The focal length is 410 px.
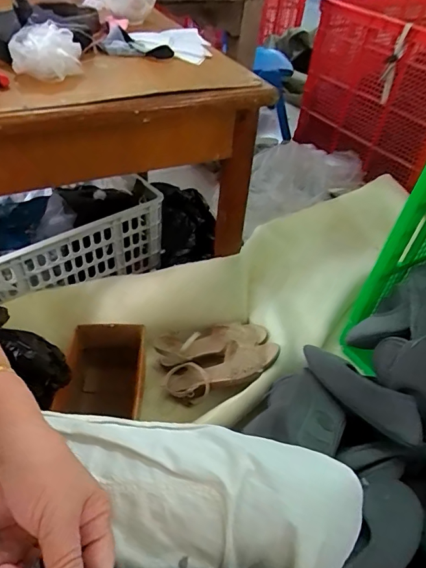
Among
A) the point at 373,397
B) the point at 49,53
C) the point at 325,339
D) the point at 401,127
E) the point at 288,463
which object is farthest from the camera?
the point at 401,127

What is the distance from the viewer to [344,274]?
1112 millimetres

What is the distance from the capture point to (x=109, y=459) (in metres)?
0.346

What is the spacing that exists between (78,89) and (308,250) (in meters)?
0.783

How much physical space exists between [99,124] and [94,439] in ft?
1.379

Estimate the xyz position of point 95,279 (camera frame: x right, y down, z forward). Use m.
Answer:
(-0.265, -0.009, 0.923)

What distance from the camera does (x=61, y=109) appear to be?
0.541 metres

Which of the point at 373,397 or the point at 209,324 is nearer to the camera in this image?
the point at 373,397

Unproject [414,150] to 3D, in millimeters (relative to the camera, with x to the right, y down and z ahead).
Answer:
(729, -481, 1503)

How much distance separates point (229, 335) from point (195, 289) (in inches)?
5.00

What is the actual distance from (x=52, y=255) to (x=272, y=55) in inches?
55.72

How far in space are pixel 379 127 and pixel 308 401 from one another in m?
1.196

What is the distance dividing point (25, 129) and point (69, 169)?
0.077 m

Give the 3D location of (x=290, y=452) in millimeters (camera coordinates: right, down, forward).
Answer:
(74, 161, 385)

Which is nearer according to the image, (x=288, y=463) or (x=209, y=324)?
(x=288, y=463)

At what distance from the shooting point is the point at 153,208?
37.90 inches

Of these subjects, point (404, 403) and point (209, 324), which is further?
point (209, 324)

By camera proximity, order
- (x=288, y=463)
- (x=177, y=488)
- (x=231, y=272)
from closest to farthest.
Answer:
(x=177, y=488)
(x=288, y=463)
(x=231, y=272)

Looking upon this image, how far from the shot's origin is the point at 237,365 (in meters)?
0.823

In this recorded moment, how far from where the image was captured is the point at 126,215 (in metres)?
0.917

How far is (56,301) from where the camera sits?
0.875 m

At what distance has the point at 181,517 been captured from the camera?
1.048 feet

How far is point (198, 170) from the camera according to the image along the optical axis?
1534 mm
